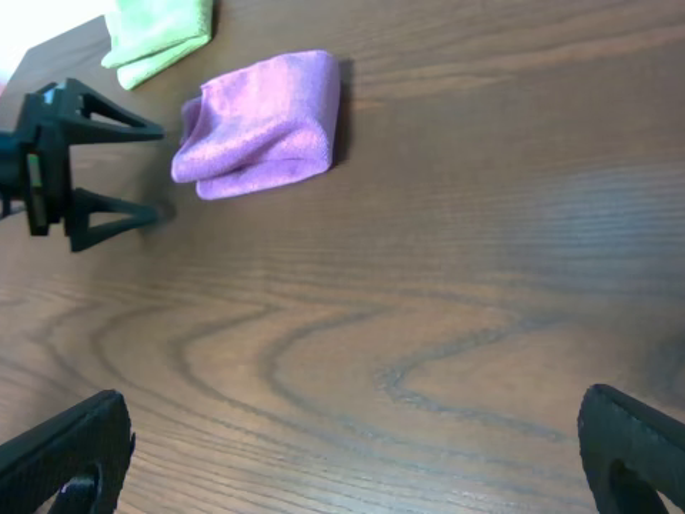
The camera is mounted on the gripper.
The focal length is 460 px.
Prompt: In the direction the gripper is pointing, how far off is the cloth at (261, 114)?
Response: 12.9 inches.

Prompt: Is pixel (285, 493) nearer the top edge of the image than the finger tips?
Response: No.

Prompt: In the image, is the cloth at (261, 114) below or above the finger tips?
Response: Above.

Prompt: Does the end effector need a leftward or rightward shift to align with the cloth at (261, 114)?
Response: Left.

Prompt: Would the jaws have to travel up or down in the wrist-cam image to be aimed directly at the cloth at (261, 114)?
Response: Up.

